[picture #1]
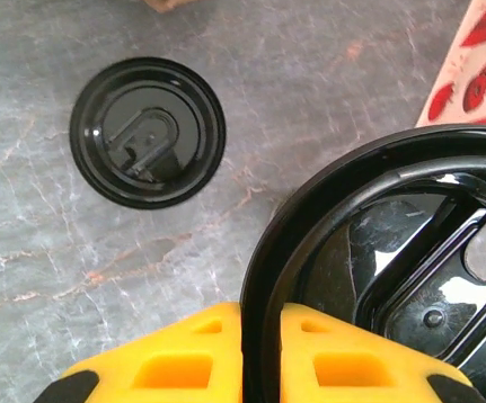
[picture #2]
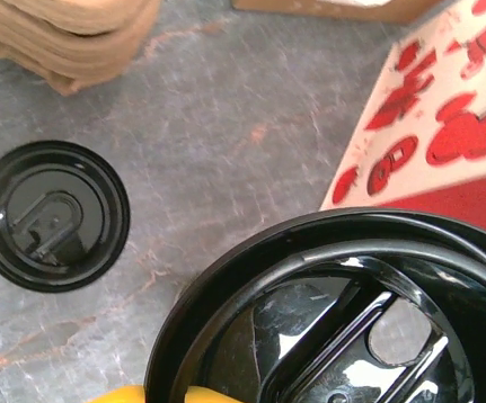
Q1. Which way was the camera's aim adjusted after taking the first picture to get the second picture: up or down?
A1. up

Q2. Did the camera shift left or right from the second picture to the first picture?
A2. left

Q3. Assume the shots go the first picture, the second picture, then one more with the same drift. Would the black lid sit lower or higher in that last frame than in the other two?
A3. lower

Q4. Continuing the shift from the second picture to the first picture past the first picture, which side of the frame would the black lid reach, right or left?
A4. right

